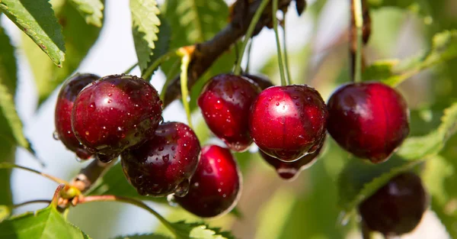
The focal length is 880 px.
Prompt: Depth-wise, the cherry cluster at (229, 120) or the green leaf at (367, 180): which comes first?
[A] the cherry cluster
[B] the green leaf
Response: [A] the cherry cluster

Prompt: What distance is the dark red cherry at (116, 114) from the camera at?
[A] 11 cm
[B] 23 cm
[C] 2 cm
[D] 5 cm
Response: [B] 23 cm

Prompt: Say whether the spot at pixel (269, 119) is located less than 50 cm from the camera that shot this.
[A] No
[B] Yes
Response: [B] Yes

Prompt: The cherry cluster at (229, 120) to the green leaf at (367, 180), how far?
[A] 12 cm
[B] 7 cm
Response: [B] 7 cm

